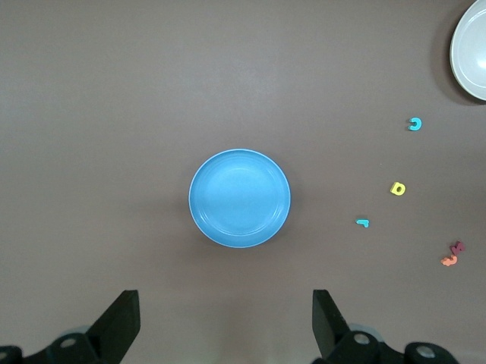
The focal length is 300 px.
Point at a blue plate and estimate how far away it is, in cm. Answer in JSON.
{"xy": [240, 189], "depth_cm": 58.8}
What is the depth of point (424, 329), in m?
0.662
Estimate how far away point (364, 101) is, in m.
0.570
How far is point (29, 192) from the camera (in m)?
0.582
